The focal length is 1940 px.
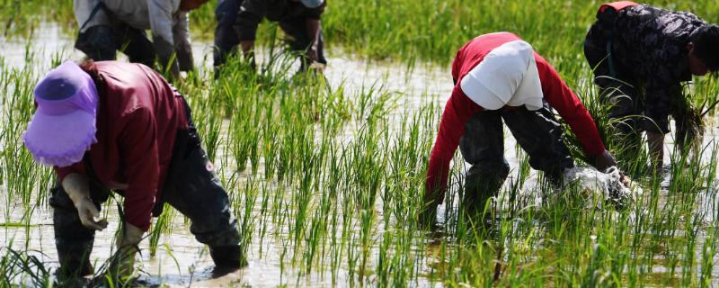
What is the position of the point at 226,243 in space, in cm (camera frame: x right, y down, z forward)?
(-44, 33, 651)

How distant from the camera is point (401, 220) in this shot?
23.9ft

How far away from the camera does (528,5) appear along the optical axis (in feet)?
52.1

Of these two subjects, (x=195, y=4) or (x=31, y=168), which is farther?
(x=195, y=4)

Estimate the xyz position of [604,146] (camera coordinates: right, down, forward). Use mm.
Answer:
(1035, 9, 8208)

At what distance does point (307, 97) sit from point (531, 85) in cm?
396

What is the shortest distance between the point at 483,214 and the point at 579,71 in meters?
5.58

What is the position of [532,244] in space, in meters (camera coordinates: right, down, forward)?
(0.61, 0.35, 6.86)

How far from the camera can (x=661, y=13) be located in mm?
8635

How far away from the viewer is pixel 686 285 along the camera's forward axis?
6.03 metres

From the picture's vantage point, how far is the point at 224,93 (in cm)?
1114

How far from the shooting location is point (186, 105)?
21.0 ft

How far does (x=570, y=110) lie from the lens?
7459 mm

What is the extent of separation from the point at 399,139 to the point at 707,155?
2.17 m

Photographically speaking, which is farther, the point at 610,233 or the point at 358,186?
the point at 358,186

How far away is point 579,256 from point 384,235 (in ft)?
2.13

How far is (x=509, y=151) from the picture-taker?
10.2 m

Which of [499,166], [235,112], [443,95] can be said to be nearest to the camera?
[499,166]

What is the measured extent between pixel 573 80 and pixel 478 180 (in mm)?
3136

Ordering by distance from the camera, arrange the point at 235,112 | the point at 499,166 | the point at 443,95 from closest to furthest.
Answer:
the point at 499,166 < the point at 235,112 < the point at 443,95

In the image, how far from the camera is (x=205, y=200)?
6.27 m

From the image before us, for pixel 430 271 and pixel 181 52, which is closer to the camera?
pixel 430 271

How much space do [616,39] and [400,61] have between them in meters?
5.50
